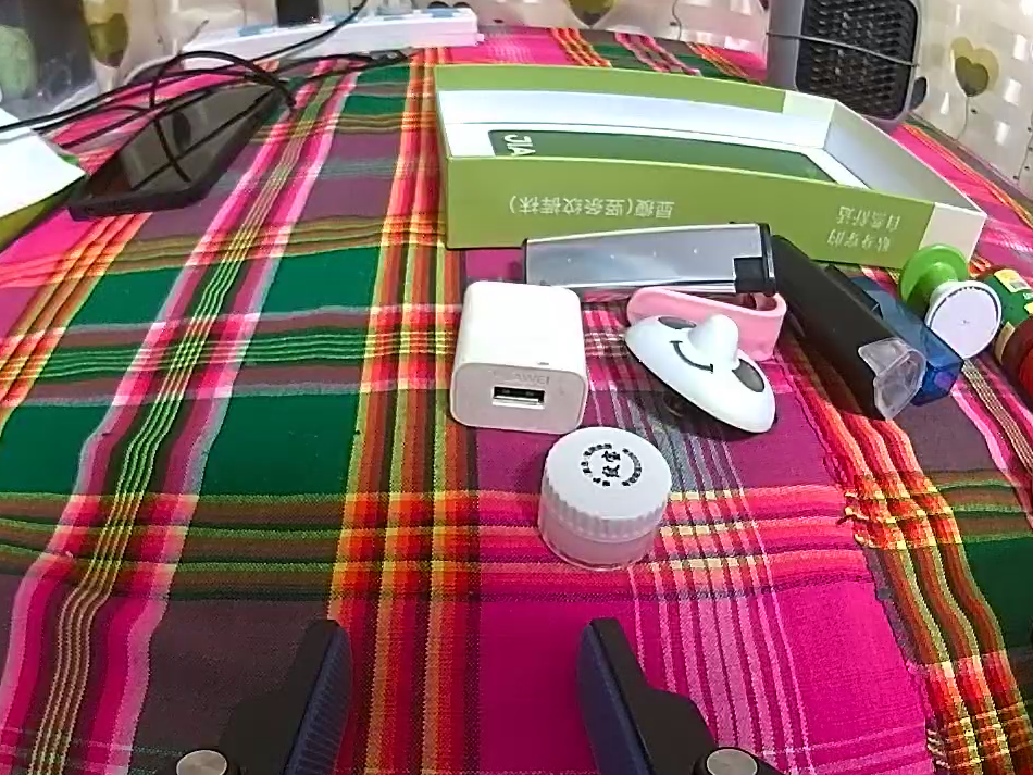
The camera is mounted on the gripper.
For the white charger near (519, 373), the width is 3.1 cm.
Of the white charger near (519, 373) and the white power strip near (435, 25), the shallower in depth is the white charger.
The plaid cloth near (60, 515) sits 14.9 cm from the camera.
